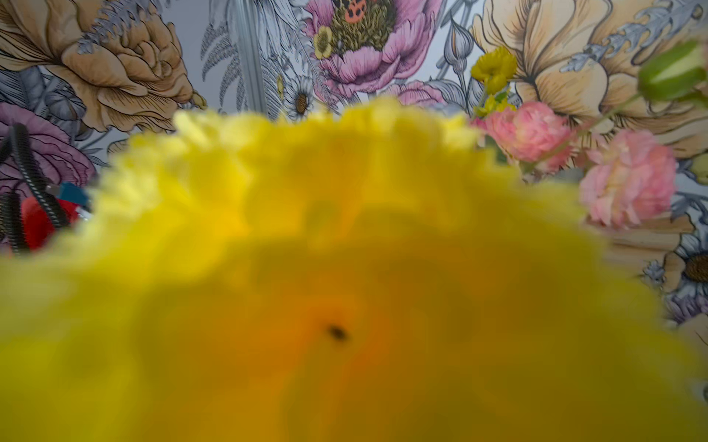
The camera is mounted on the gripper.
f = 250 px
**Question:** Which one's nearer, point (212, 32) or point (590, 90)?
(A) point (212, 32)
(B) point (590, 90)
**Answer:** B

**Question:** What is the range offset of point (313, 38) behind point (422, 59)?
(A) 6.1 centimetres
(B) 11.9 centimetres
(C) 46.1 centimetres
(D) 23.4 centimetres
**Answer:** B

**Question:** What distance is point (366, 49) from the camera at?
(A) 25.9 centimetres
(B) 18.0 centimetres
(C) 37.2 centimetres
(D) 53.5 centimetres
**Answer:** D

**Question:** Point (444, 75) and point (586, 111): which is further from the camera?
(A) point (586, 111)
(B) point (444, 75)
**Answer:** B

